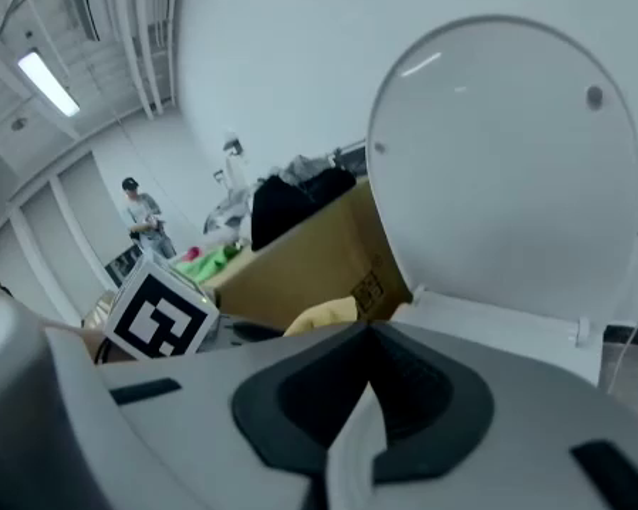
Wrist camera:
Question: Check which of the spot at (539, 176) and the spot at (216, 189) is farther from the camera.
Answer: the spot at (216, 189)

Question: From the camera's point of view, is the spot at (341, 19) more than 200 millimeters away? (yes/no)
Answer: yes

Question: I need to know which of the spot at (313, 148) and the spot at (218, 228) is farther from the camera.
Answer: the spot at (313, 148)

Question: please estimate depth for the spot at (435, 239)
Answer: 297 millimeters

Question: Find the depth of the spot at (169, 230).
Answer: 2864 millimeters

